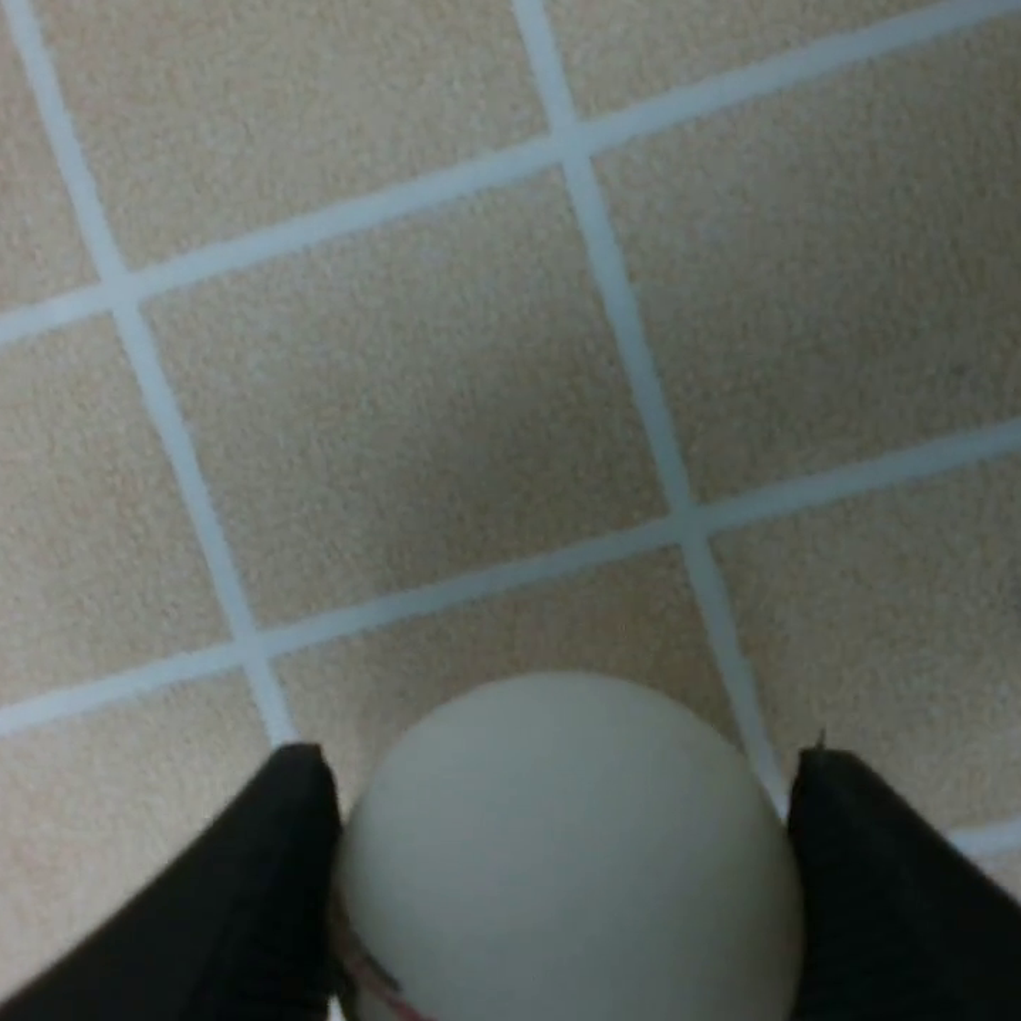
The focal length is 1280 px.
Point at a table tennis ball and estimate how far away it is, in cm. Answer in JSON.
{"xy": [571, 889], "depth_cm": 9.2}
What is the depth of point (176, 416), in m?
0.131
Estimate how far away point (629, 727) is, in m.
0.102
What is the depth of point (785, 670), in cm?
12.8
